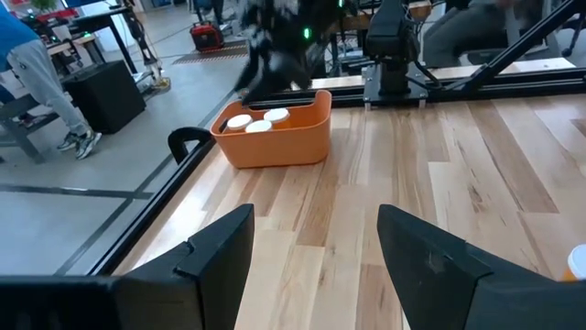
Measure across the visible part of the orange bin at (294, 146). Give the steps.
Actual size: about 18.5 cm
Edge pixels: (216, 140), (330, 125)
Size in pixels = sqrt((330 - 216)^2 + (140 - 125)^2) = 115 px
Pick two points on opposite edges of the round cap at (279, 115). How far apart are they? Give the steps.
Actual size: about 4.5 cm
Edge pixels: (264, 115), (288, 115)
Size in pixels = 288 - 264 = 24 px
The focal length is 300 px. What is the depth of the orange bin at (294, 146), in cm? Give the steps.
Distance from the camera = focal length * actual size / size in pixels = 300 * 18.5 / 115 = 48.3 cm
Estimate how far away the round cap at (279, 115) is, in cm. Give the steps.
Distance from the camera = focal length * actual size / size in pixels = 300 * 4.5 / 24 = 56.2 cm
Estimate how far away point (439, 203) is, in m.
0.38
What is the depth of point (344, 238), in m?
0.36
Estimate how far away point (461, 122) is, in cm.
51.6
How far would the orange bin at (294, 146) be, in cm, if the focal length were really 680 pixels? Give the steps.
Distance from the camera = focal length * actual size / size in pixels = 680 * 18.5 / 115 = 109.4 cm
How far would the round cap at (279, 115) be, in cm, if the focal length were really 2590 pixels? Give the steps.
Distance from the camera = focal length * actual size / size in pixels = 2590 * 4.5 / 24 = 485.6 cm
